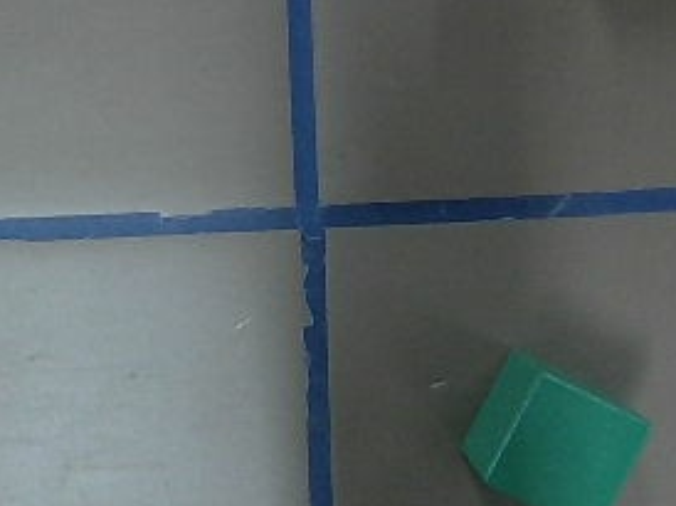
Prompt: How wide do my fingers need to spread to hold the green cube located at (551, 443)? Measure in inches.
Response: Around 2.4 inches, I'd say.

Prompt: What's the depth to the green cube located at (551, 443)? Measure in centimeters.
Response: 44.1 centimeters from the camera.

